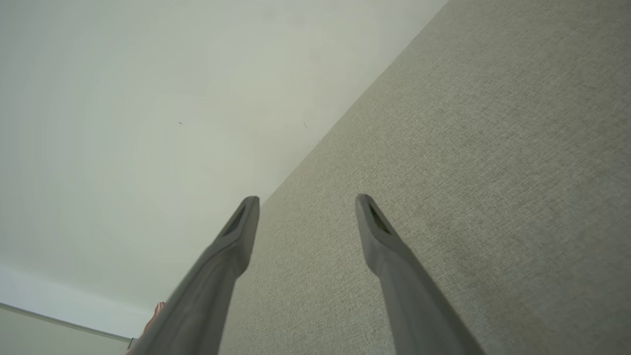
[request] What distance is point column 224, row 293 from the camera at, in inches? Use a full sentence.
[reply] Looking through the camera, point column 224, row 293 is about 2.9 in away.
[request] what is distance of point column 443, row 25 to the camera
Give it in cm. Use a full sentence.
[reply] The range from the camera to point column 443, row 25 is 29.8 cm.
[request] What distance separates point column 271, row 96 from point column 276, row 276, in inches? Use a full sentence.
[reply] The Euclidean distance from point column 271, row 96 to point column 276, row 276 measures 16.4 in.
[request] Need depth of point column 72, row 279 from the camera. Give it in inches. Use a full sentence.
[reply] The z-distance from the camera to point column 72, row 279 is 36.2 in.
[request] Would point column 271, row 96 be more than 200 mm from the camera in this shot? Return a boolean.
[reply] True
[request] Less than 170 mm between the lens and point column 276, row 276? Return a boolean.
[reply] False
